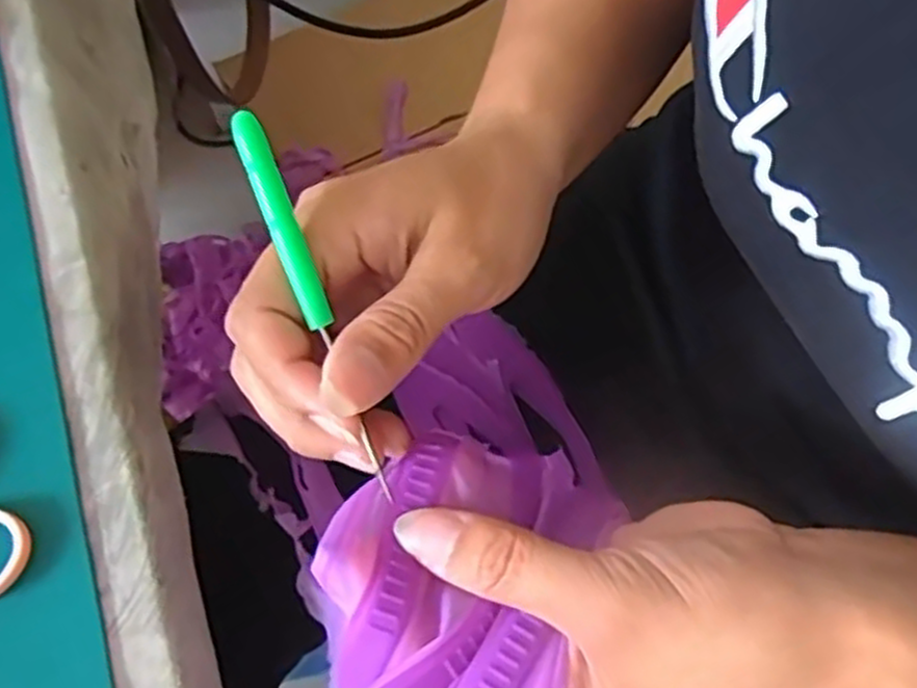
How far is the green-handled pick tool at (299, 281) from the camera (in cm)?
23.0
